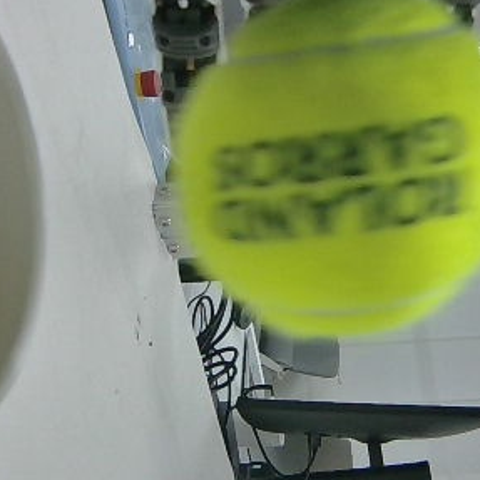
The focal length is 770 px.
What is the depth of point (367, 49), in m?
0.104
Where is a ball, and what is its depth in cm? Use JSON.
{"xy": [352, 158], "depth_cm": 10.0}
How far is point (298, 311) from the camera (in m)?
0.113
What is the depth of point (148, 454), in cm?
60.1
